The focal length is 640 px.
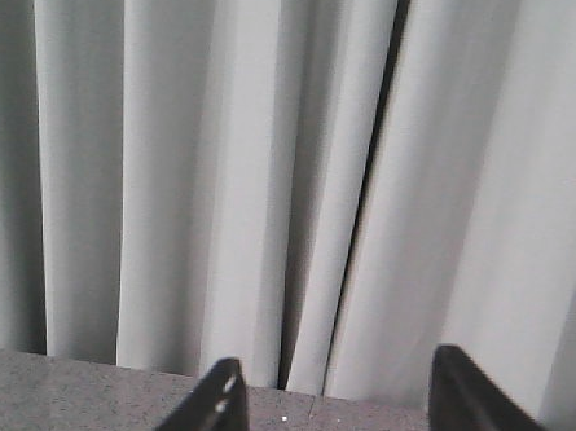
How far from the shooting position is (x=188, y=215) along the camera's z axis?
2.323ft

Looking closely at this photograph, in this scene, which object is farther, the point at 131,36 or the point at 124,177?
the point at 124,177

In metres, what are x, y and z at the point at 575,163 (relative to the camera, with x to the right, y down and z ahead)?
(0.275, -0.050, 0.595)

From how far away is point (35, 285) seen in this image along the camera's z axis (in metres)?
0.774

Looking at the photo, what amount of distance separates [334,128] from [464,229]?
0.181 m

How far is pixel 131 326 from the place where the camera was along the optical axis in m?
0.731

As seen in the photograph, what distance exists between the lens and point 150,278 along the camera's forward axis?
713 millimetres

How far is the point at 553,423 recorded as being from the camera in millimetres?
688

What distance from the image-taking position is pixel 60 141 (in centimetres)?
68.6

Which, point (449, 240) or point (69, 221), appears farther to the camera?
point (69, 221)

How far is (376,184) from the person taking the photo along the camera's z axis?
63.1 centimetres

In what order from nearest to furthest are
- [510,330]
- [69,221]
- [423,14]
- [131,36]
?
[423,14] → [131,36] → [510,330] → [69,221]

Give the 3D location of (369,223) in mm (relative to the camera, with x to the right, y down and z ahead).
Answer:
(82, 8, 639)

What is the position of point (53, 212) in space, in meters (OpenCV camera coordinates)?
(-0.250, -0.003, 0.707)

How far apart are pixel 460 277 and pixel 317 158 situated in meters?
0.206

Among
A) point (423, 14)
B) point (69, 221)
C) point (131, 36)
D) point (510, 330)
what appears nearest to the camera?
point (423, 14)

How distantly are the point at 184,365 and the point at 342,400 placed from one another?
19.2 centimetres

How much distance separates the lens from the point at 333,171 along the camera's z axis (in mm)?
632

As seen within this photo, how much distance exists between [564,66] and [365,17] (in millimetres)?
192

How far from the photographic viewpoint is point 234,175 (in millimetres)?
657

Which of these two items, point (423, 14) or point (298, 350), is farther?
point (298, 350)

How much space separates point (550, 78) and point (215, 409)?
587mm

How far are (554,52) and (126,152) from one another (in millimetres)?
427
